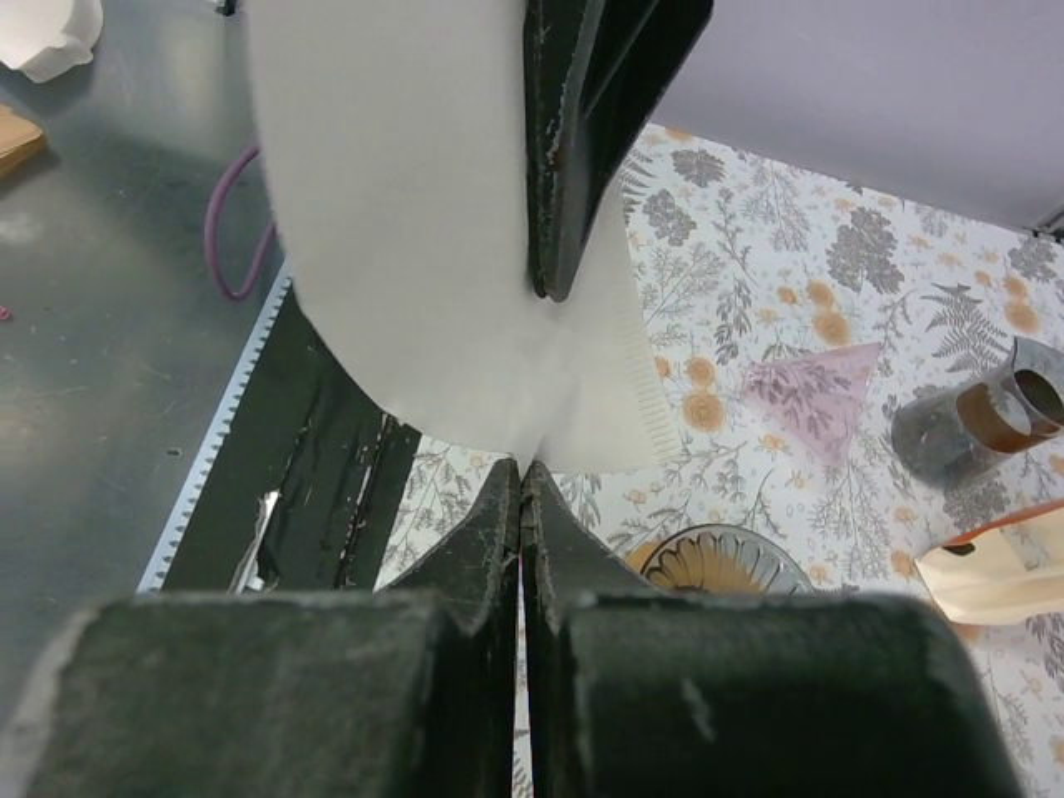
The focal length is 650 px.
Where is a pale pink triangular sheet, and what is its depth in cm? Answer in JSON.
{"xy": [810, 391], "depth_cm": 61.2}
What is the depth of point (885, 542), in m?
0.557
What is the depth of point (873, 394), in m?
0.622
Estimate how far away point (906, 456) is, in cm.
59.1
